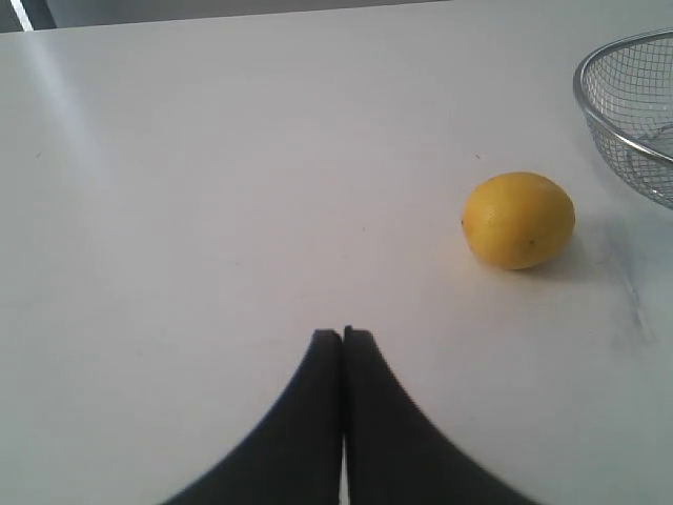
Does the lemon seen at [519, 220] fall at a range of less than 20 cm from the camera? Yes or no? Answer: No.
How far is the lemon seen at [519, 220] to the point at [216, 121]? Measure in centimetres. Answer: Around 29.3 cm.
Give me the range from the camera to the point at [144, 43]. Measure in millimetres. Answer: Around 612 mm.
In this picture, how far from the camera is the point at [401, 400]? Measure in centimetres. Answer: Around 8.6 cm.
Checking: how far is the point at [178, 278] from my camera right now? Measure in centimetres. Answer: Around 31.6 cm.
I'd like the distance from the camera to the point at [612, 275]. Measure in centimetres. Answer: Around 30.4 cm.
